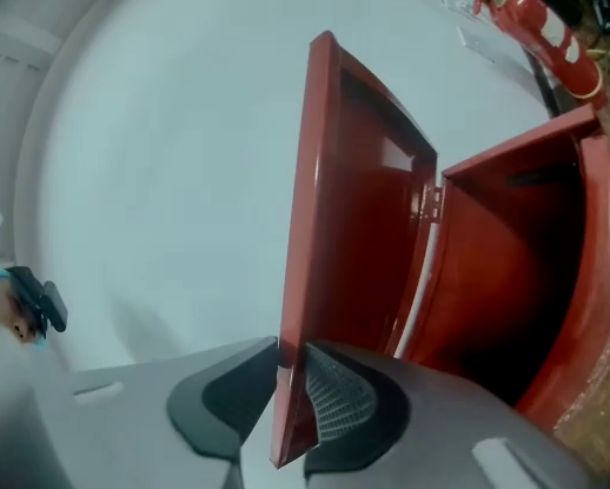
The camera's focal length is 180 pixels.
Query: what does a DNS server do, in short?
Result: Translates domain names into IP addresses.
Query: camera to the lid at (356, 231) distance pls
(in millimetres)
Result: ~128 millimeters
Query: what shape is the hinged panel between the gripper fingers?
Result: It's roughly rectangular, with a raised rim around its edges.
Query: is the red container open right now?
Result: Yes, it's open.
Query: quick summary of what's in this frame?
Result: A wrist-view shot of a gripper with dark finger pads at the edge of an open, hinged red lid or door on a red box, against a pale surface.
